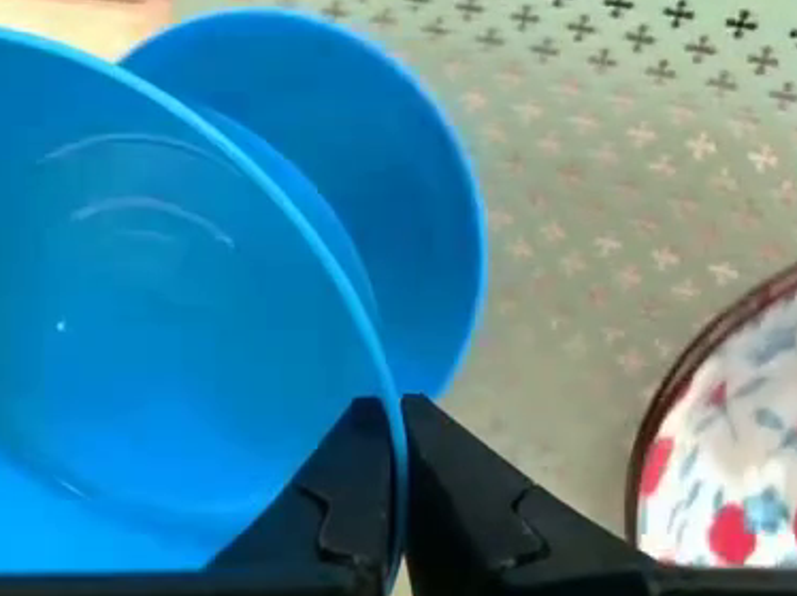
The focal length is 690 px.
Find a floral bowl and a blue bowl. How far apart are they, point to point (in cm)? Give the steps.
Floral bowl: pixel (770, 484), depth ≈ 17.6 cm
Blue bowl: pixel (263, 67), depth ≈ 16.5 cm
Gap across the image ≈ 16.5 cm
Depth gap = 17.6 - 16.5 = 1.1 cm
Straight-line distance = √(gap across the image² + depth gap²) = √(16.5² + 1.1²) = 16.5 cm
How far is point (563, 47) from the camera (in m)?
0.193
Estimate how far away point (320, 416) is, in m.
0.133
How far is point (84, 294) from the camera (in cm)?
14.0
